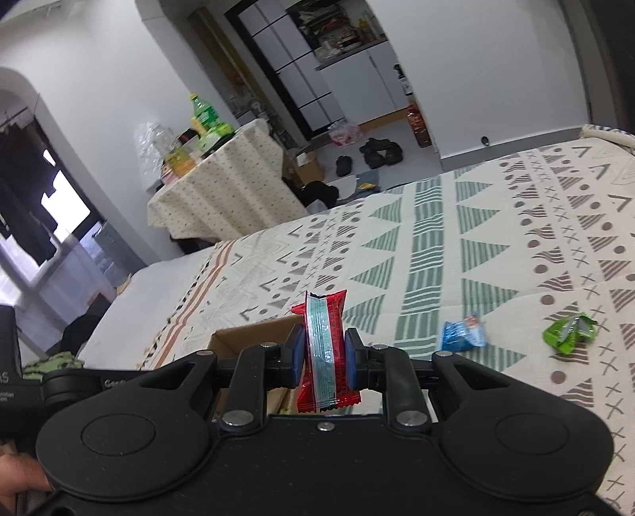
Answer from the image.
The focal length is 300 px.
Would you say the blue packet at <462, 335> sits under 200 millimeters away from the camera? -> No.
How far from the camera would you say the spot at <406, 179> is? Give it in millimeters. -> 1577 millimeters.
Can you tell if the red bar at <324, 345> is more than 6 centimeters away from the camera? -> Yes.
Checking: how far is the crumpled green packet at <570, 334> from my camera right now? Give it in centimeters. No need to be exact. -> 20 centimeters.
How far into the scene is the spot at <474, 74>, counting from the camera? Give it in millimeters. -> 1052 millimeters.
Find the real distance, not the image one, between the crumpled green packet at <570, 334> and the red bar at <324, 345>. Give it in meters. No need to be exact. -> 0.24 meters.
